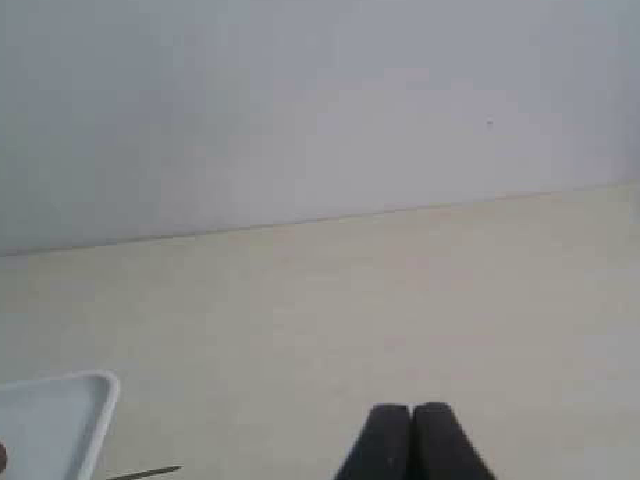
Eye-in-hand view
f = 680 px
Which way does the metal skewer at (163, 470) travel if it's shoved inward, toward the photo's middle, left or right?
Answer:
right
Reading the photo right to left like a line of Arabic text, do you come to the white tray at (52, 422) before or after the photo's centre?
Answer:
after
